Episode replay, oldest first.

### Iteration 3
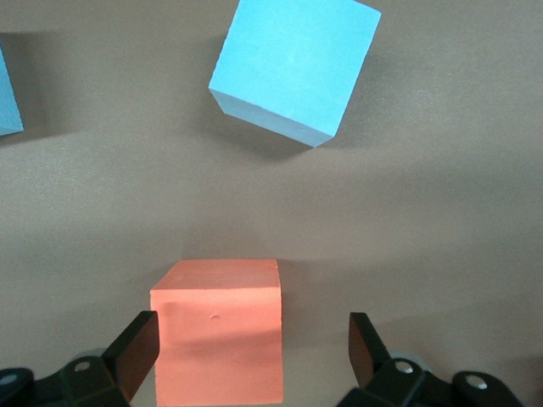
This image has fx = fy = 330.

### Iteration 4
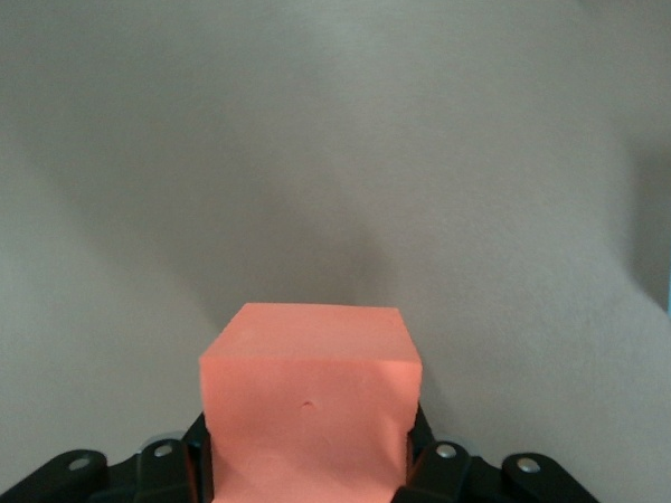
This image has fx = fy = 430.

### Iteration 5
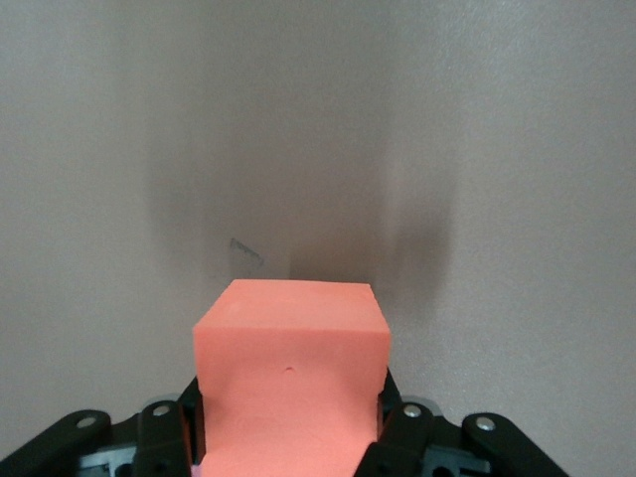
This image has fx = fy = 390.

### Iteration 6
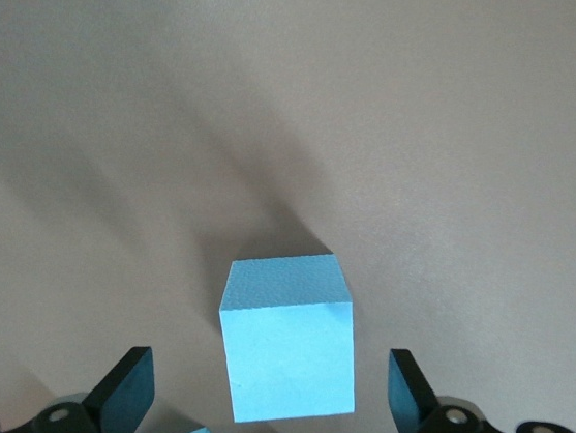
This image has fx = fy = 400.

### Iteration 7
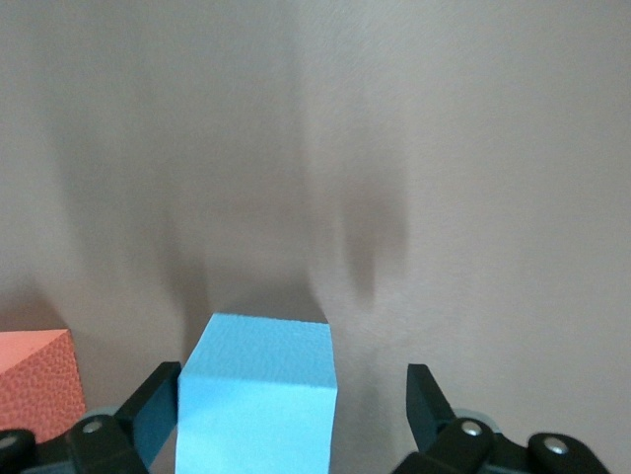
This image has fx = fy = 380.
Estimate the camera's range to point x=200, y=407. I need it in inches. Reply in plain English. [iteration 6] From the lens, point x=200, y=407 is about 10.3 inches away.
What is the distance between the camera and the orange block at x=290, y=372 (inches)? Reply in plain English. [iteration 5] The orange block at x=290, y=372 sits 4.7 inches from the camera.
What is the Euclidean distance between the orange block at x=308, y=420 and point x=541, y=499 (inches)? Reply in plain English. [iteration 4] As the crow flies, the orange block at x=308, y=420 to point x=541, y=499 is 2.4 inches.
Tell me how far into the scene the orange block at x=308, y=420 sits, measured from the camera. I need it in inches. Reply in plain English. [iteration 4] By my estimate, the orange block at x=308, y=420 is 4.8 inches from the camera.
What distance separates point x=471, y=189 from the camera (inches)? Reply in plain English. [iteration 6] By my estimate, point x=471, y=189 is 8.9 inches from the camera.
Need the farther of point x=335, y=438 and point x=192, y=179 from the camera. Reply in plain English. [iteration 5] Comparing point x=192, y=179 and point x=335, y=438, the more distant object is point x=192, y=179.
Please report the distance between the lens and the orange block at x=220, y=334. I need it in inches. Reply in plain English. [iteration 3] The camera sees the orange block at x=220, y=334 at a depth of 6.1 inches.
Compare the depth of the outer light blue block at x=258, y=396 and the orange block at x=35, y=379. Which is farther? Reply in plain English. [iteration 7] Between the outer light blue block at x=258, y=396 and the orange block at x=35, y=379, the greater distance from the camera belongs to the orange block.
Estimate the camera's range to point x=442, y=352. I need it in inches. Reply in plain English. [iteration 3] The distance from the camera to point x=442, y=352 is 8.8 inches.
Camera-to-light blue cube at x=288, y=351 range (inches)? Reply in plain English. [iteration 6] The depth of the light blue cube at x=288, y=351 is 7.2 inches.
